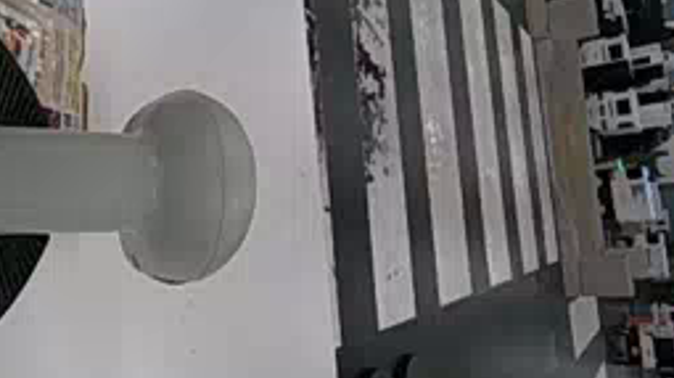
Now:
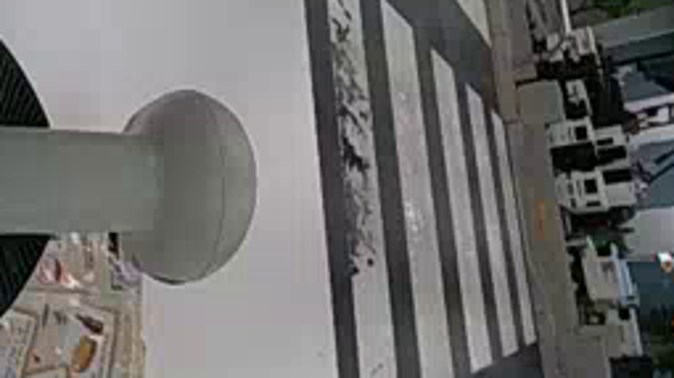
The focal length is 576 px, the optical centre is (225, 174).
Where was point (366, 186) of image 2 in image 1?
[382, 94]
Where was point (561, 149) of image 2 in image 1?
[593, 69]
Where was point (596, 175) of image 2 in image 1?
[629, 96]
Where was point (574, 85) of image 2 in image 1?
[611, 1]
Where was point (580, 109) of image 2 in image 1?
[616, 26]
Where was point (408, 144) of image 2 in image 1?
[428, 55]
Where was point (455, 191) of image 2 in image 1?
[478, 107]
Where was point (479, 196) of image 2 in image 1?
[503, 114]
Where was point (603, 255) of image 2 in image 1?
[634, 177]
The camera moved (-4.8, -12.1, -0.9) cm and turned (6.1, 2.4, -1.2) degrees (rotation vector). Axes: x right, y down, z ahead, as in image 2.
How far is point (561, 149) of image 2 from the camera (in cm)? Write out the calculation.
Same point in image 1: (593, 69)
Lens distortion: small
With the camera's turn undone = (593, 69) rotated by (-6.1, -2.4, 1.2) degrees = (557, 140)
Parallax in y = 140 - 149 = -9 px, too small to triangulate
Depth ~ 814.8 cm
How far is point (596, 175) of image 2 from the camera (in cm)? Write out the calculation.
Same point in image 1: (629, 96)
Lens distortion: small
With the camera's turn undone = (629, 96) rotated by (-6.1, -2.4, 1.2) degrees = (592, 167)
Parallax in y = 167 - 175 = -8 px, too small to triangulate
Depth ~ 792.7 cm
